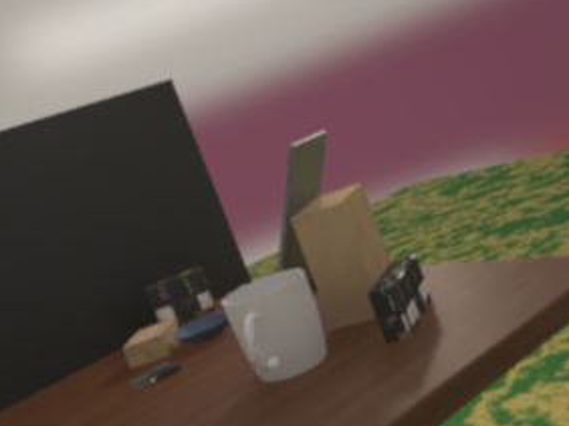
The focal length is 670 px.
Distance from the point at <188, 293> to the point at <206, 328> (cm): 15.2
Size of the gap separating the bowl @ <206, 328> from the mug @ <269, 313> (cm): 20.2
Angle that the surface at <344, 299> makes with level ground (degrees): 90
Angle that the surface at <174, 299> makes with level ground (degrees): 90
